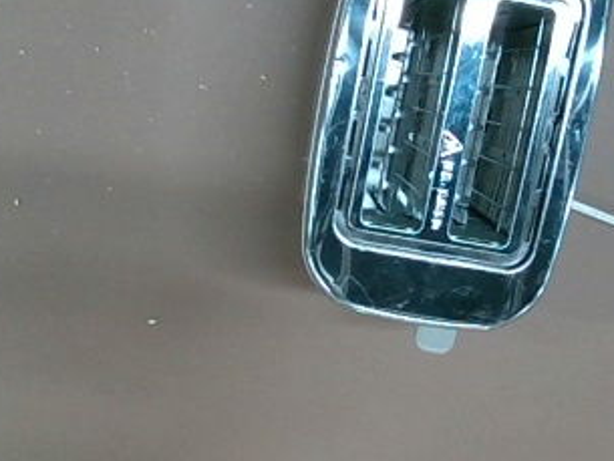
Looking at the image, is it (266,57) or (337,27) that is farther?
(266,57)

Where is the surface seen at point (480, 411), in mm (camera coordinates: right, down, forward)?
(148, 154, 665)

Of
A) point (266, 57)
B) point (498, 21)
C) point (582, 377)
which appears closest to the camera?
point (498, 21)

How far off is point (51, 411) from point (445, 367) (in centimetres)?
33.3

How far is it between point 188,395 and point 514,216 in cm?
33.4

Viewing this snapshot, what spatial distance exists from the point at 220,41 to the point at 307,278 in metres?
0.202

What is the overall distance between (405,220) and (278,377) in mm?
251

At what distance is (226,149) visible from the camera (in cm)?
62.1

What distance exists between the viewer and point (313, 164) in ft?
1.474

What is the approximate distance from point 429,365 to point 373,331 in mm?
57

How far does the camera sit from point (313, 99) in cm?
61.4

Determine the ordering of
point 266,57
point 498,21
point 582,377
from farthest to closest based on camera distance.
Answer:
point 582,377 → point 266,57 → point 498,21

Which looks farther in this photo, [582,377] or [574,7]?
[582,377]

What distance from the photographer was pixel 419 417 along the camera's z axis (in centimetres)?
66.6

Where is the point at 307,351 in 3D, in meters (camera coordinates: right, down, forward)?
(0.000, 0.100, 0.654)

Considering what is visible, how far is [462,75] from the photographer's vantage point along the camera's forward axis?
17.15 inches

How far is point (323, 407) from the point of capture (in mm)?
663

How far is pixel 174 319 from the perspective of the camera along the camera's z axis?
2.124 feet

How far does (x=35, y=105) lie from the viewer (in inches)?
24.13

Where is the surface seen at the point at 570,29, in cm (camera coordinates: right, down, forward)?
(14.9, -11.4, 43.3)

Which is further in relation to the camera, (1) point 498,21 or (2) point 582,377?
(2) point 582,377

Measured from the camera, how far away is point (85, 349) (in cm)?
65.1

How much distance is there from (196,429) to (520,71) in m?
0.396
